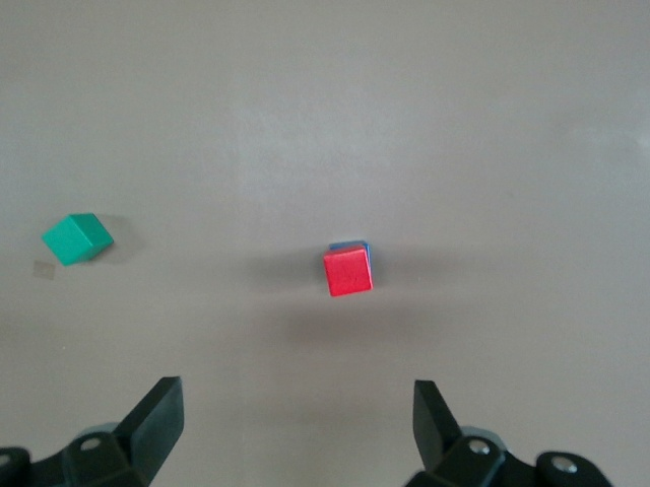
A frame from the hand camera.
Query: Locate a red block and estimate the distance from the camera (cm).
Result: (347, 270), 44.4 cm
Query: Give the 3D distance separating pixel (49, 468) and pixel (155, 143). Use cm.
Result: 49.1
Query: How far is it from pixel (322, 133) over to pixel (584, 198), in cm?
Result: 36.9
